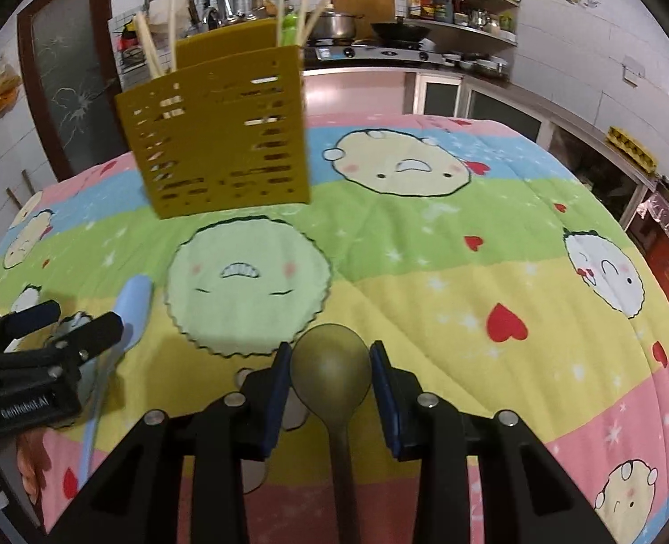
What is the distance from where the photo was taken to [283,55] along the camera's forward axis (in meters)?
0.140

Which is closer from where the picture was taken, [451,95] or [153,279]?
[153,279]

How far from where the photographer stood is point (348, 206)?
8.42 inches

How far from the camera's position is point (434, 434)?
0.200 ft

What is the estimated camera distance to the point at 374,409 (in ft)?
0.376

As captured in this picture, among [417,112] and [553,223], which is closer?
[553,223]

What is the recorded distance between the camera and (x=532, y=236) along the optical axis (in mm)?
177

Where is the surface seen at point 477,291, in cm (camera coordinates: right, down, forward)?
(8.7, 1.1, 15.0)

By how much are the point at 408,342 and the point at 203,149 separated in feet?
0.655

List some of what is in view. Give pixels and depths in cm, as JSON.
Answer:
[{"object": "colourful cloth", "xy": [441, 232], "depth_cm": 18.4}, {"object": "olive-green spoon", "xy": [331, 367], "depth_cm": 11.0}]

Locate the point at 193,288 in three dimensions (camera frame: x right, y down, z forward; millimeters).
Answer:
(-92, 10, 162)

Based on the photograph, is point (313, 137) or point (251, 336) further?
point (313, 137)

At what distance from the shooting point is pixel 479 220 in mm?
190

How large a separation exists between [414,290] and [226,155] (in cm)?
16.9

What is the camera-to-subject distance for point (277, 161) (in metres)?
0.199

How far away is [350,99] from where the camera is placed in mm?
1054

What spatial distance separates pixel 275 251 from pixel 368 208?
0.080 metres

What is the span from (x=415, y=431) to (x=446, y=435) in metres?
0.010
